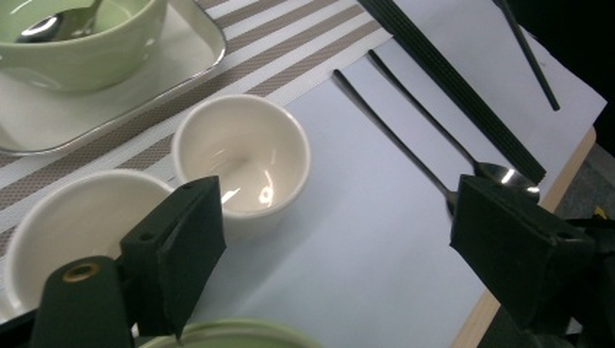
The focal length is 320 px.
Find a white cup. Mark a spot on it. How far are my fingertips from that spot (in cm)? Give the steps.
Where the fingertips would meet: at (335, 194), depth ≈ 11.4 cm
White cup: at (242, 158), depth ≈ 20.3 cm
Forward = object depth - fingertip depth = 20.3 - 11.4 = 8.9 cm
Right of the fingertips ≈ -5.2 cm
Down from the fingertips ≈ -1.7 cm
Straight-line distance = √(forward² + right² + down²) = √(8.9² + (-5.2)² + (-1.7)²) = 10.4 cm
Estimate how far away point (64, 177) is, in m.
0.180
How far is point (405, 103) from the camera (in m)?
0.271
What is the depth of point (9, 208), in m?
0.168
